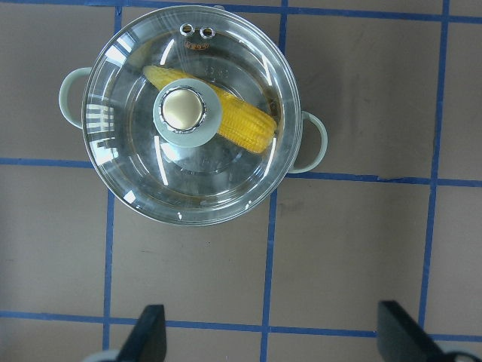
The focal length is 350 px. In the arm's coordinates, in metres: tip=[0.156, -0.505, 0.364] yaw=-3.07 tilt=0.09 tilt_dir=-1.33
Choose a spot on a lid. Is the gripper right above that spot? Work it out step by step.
Lid: at (227, 185)
Where the gripper would land: (255, 218)
Error right in the picture ~ -0.036 m
Error up in the picture ~ 0.053 m
Picture right, in the arm's axes = (cos(yaw), sin(yaw)) = (cos(-3.07), sin(-3.07)) = (-0.997, -0.072)
Picture up, in the arm's axes = (-sin(yaw), cos(yaw)) = (0.072, -0.997)
Move = error right * picture right + error up * picture up = -0.036 * (-0.997, -0.072) + 0.053 * (0.072, -0.997) = (0.040, -0.050) m
New position = tip + move = (0.156, -0.505) + (0.040, -0.050) = (0.196, -0.555) m
Length of the move = sqrt(0.040**2 + (-0.050)**2) = 0.064 m
Lined up (within 0.02 m)? 0.064 >= 0.02, so no
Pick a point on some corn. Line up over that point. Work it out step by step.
Corn: at (237, 127)
Where the gripper would land: (255, 218)
Error right in the picture ~ -0.021 m
Error up in the picture ~ 0.123 m
Picture right, in the arm's axes = (cos(yaw), sin(yaw)) = (cos(-3.07), sin(-3.07)) = (-0.997, -0.072)
Picture up, in the arm's axes = (-sin(yaw), cos(yaw)) = (0.072, -0.997)
Move = error right * picture right + error up * picture up = -0.021 * (-0.997, -0.072) + 0.123 * (0.072, -0.997) = (0.030, -0.121) m
New position = tip + move = (0.156, -0.505) + (0.030, -0.121) = (0.186, -0.626) m
Length of the move = sqrt(0.030**2 + (-0.121)**2) = 0.125 m
Lined up before the move (within 0.02 m)? 0.125 >= 0.02, so no
